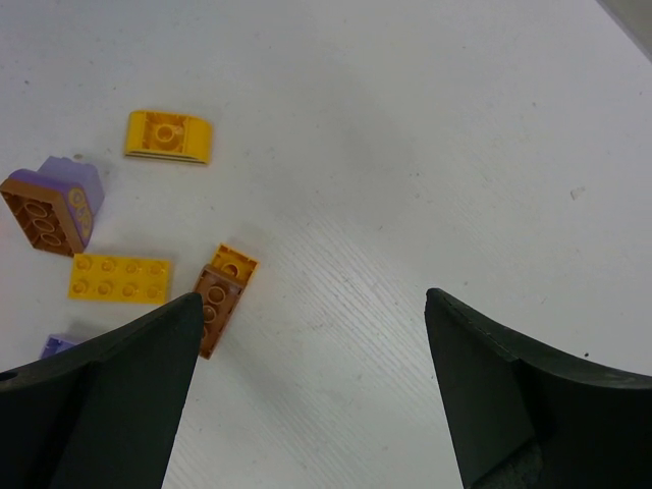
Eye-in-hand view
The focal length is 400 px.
the yellow plate width:
3.2 cm
far object the desk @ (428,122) vs the brown brick:
the desk
the yellow plate major axis length:
6.6 cm
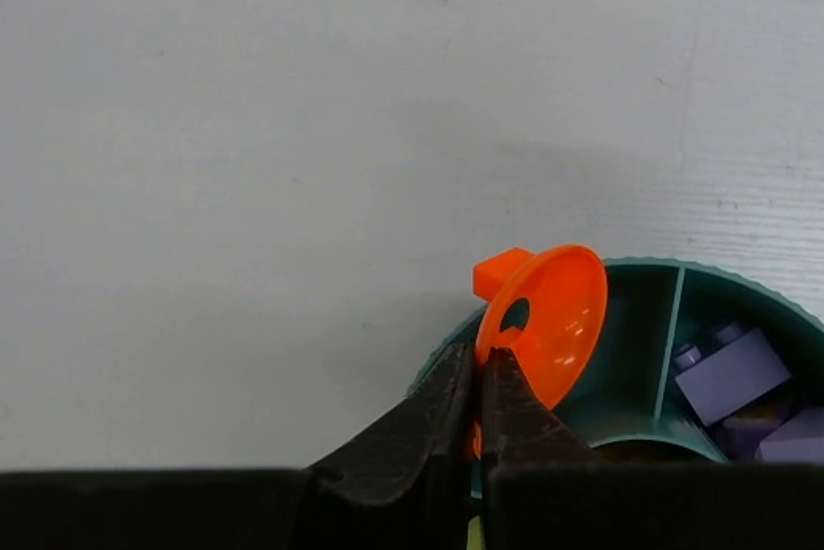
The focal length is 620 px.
one of the purple bricks width:
3.0 cm
far object the table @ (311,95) vs the teal dish:
the table
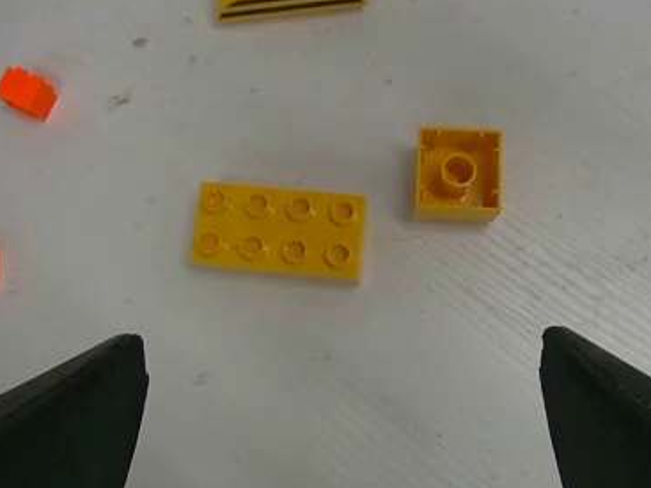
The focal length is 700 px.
the yellow flat plate width:
3.2 cm
